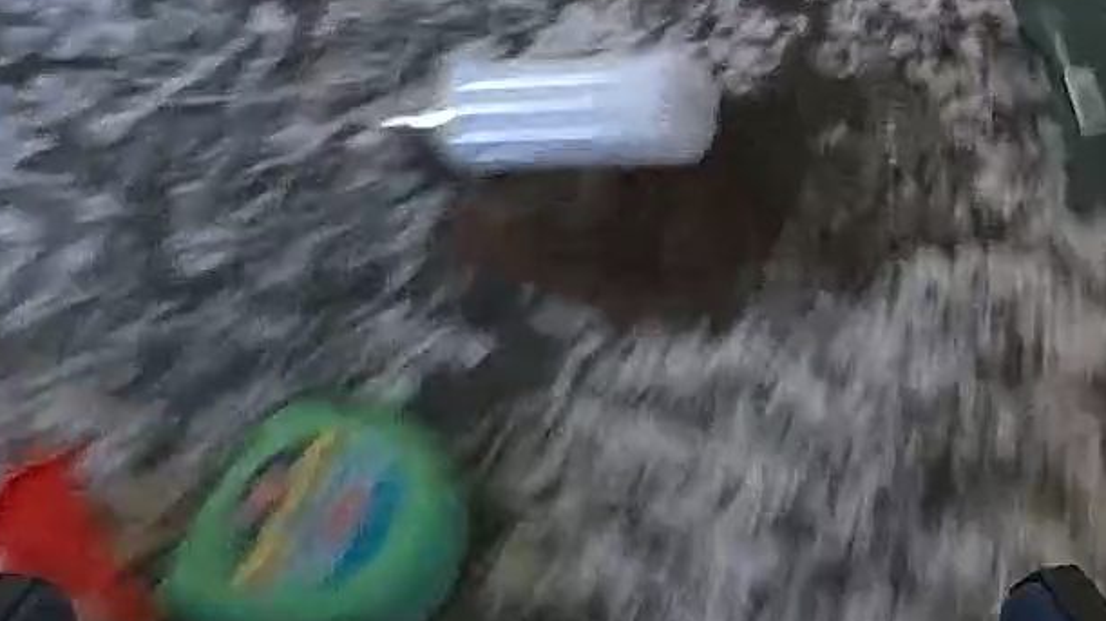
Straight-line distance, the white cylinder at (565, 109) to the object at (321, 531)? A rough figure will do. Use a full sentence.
The estimated distance from the object at (321, 531) to the white cylinder at (565, 109) is 0.12 meters.

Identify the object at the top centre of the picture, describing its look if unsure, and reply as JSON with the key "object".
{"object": "shiny white ridged object, roughly cylindrical, with a small pointed tip at its left end"}

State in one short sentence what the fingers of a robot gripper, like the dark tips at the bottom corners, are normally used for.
They are used for grasping and holding objects.

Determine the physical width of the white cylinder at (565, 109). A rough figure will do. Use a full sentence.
A grasp on the white cylinder at (565, 109) requires a jaw opening of about 0.03 meters.

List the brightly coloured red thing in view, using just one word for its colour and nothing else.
Red

